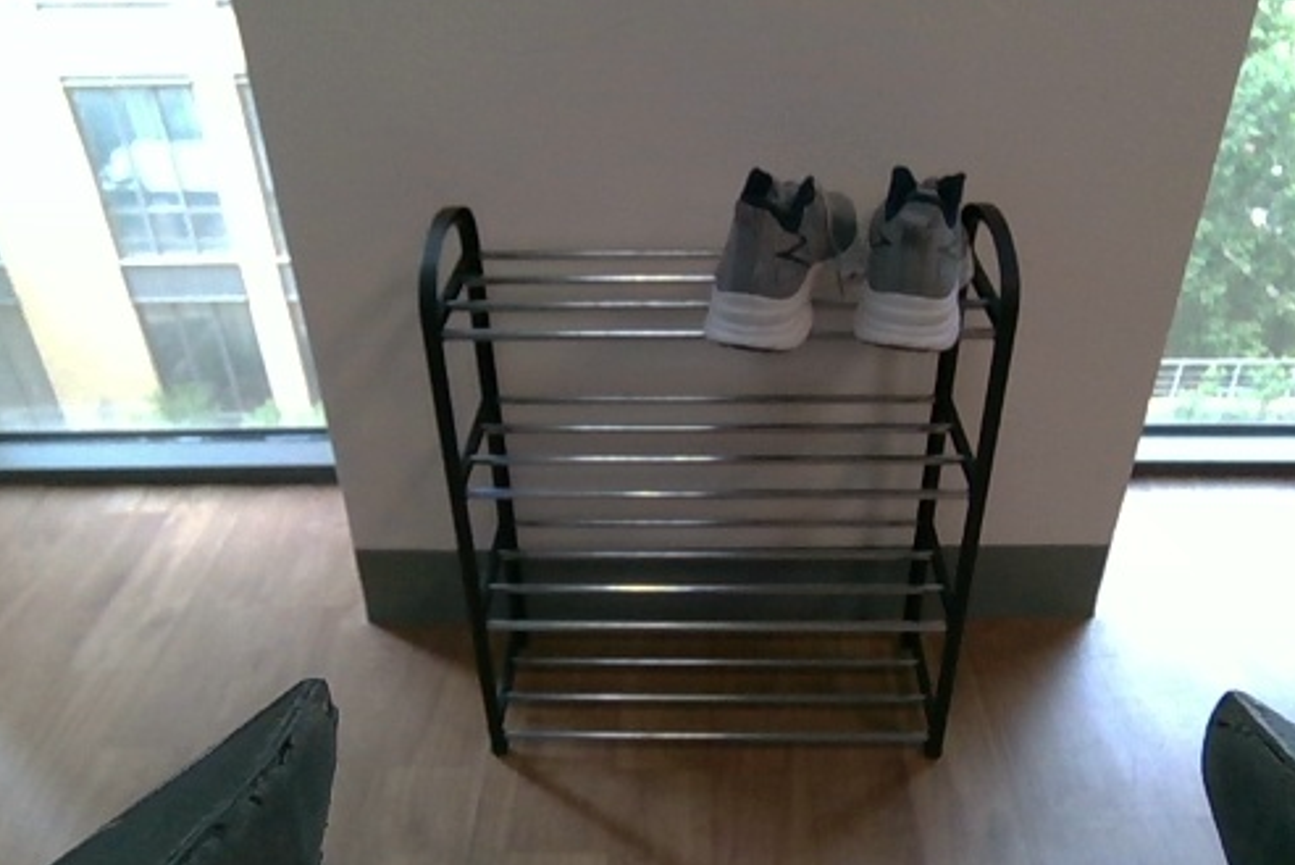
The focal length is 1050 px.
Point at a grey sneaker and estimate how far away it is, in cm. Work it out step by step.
Location: (915, 253)
Edge pixels: (905, 345), (918, 182)
Size in the image = sqrt((918 - 905)^2 + (345 - 182)^2) = 164 px
True size: about 12.5 cm
Distance = focal length * true size / size in the image = 1050 * 12.5 / 164 = 80.0 cm
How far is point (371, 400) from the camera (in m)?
1.135
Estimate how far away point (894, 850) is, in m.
0.994
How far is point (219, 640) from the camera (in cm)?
126.0
